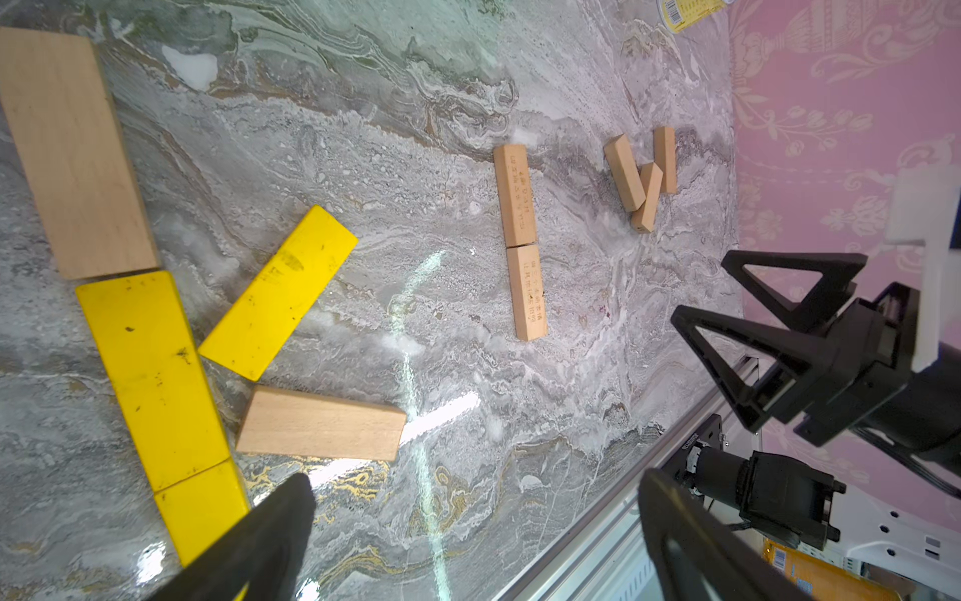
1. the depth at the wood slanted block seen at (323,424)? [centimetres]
That's 19.2 cm.
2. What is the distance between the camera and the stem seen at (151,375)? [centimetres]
14.9 cm.
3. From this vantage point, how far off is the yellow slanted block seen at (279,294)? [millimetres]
178 mm, roughly.
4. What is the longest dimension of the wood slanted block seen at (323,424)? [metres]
0.088 m, roughly.
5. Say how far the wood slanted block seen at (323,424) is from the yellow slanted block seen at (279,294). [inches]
Somewhere around 2.9 in.
